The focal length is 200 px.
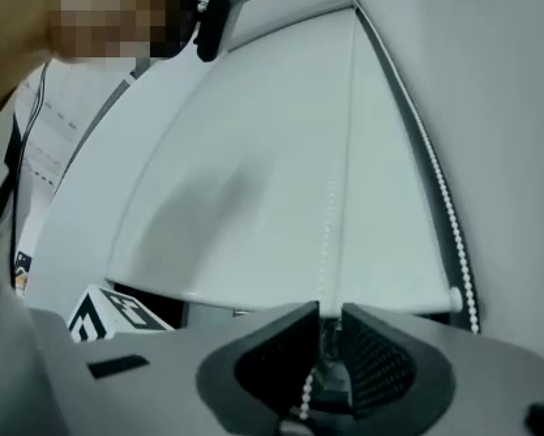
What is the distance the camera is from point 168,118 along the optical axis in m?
0.678

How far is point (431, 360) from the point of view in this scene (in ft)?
0.130

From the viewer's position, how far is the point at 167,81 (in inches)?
26.01

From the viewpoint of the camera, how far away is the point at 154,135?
2.088ft

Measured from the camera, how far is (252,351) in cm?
6.2
